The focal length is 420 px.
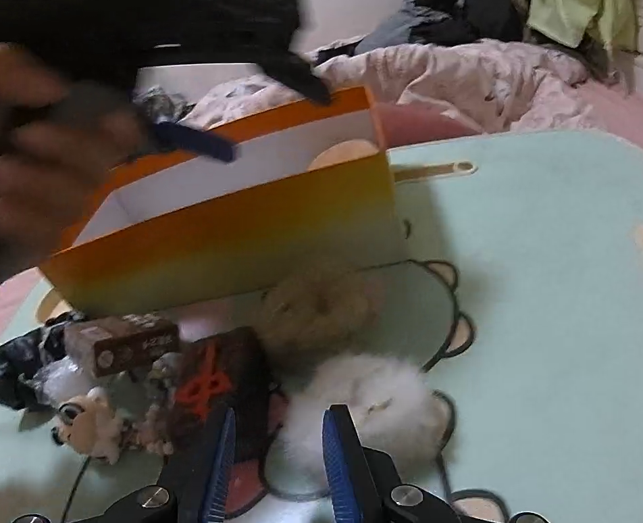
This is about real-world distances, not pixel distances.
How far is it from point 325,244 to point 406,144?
0.184 m

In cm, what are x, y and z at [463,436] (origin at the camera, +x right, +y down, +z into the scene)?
(5.6, 6.5, 14.2)

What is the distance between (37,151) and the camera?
109 millimetres

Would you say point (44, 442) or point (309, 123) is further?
point (309, 123)

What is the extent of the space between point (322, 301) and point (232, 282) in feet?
0.263

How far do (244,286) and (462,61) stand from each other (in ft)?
1.857

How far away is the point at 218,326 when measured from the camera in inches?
9.10

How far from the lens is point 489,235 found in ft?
0.745

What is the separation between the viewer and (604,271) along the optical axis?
18.0 cm

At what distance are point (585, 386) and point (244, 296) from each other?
0.621ft

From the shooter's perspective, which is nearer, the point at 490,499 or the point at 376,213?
the point at 490,499

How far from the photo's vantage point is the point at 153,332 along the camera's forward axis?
203 mm

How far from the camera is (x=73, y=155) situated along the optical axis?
11.8 centimetres

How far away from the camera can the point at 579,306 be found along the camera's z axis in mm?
170

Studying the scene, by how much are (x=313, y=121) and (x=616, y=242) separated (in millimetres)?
221

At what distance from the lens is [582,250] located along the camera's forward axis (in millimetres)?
196

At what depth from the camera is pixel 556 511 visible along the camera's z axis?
0.107 metres

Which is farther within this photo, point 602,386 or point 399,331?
point 399,331

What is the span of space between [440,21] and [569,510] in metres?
1.109

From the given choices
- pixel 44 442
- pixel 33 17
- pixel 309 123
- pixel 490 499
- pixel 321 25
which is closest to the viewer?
pixel 33 17

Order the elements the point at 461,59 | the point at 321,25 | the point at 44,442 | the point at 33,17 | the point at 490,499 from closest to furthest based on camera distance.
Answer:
the point at 33,17 < the point at 490,499 < the point at 44,442 < the point at 461,59 < the point at 321,25

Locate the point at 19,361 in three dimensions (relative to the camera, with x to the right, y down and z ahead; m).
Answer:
(-0.184, 0.057, 0.200)

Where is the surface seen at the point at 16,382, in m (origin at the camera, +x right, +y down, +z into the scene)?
(-0.188, 0.071, 0.199)
